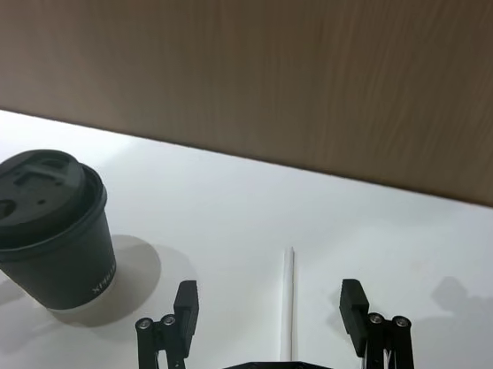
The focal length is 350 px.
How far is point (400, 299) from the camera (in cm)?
28.8
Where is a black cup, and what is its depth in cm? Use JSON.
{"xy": [34, 219], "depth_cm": 19.9}
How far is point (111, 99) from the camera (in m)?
0.437
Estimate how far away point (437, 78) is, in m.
0.296
